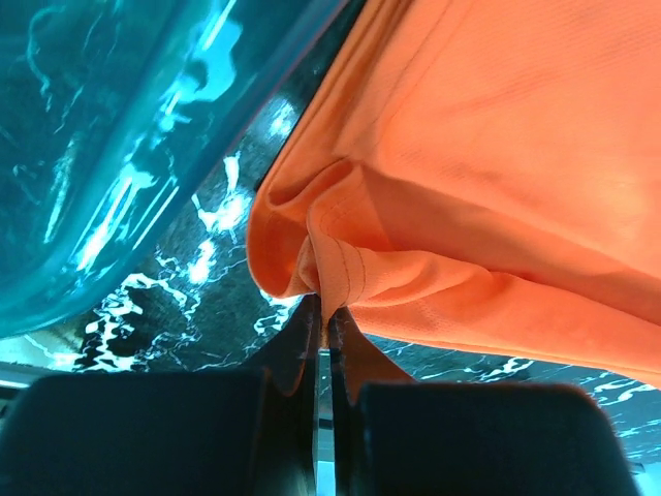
Q1. The spot at pixel [139, 287] is less than 10 centimetres from camera, true? Reply YES or NO.
A1. NO

Q2. The spot at pixel [126, 87] is less than 6 centimetres from camera, true? Reply YES or NO.
A2. NO

Q3. The spot at pixel [122, 354] is less than 20 centimetres from camera, true? Reply YES or NO.
A3. NO

Q4. The spot at pixel [52, 153] is less than 30 centimetres from camera, true? Reply YES or NO.
A4. YES

